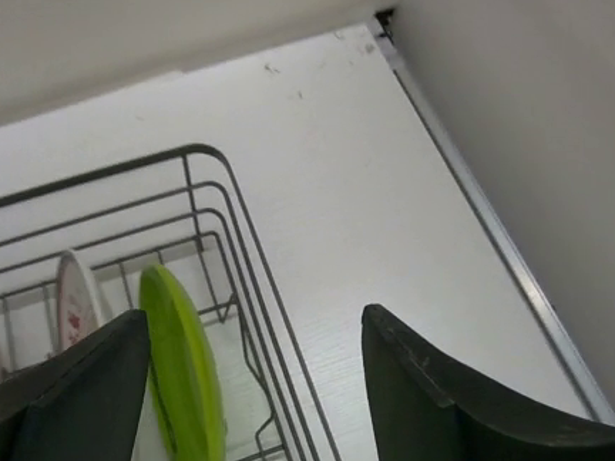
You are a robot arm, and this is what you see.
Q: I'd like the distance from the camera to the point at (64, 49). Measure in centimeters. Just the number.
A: 46.9
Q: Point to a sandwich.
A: Not in this picture
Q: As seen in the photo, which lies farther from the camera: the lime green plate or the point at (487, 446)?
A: lime green plate
